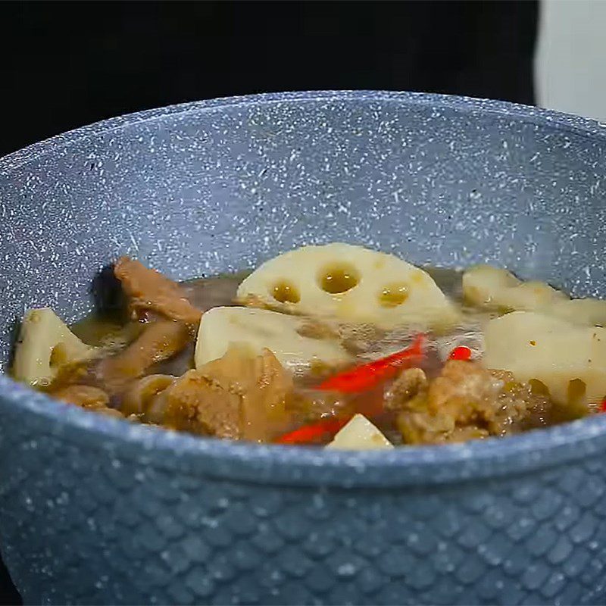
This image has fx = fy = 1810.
distance from camera to the pork leg chunk at (232, 396)? (in centimeters) No need to be exact. Answer: I'd estimate 56 centimeters.
Find the depth of the sliced red chili pepper at (375, 370). (in centimeters) No need to be exact. Answer: It's 62 centimeters away.
dist the sliced red chili pepper at (375, 370) to the pork leg chunk at (232, 396)? (in centimeters) No need to be exact. Answer: Estimated: 8 centimeters.
